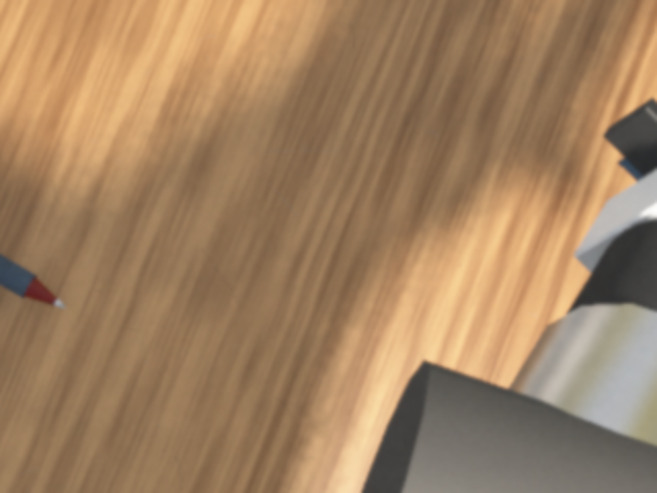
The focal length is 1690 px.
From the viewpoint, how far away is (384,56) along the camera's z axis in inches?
33.65

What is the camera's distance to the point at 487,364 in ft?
2.742

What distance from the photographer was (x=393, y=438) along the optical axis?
438 mm

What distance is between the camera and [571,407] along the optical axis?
1.403ft

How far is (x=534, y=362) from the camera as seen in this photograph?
45.6cm

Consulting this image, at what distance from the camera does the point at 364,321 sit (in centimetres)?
83.3
